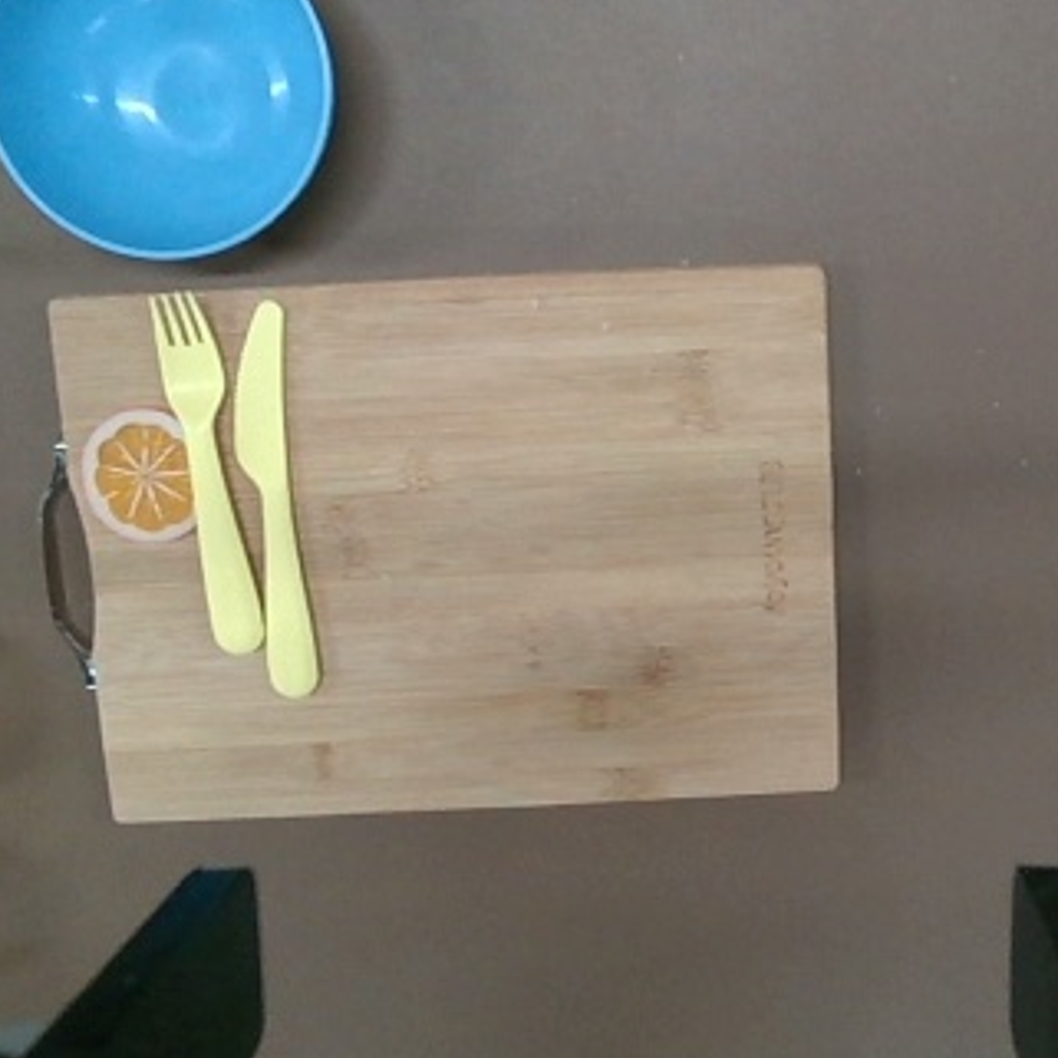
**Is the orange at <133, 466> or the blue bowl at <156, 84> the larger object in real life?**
The blue bowl.

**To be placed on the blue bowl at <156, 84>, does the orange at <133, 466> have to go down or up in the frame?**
Up.

